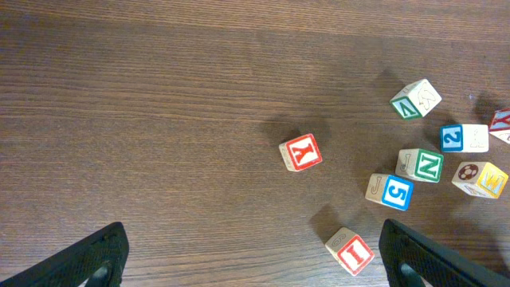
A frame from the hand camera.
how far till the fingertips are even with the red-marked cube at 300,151 approximately 15.2 centimeters
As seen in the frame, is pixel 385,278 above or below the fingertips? below
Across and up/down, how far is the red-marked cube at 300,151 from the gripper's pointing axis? 4.3 centimeters right, then 4.5 centimeters down
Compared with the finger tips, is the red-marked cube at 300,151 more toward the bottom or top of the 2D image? top
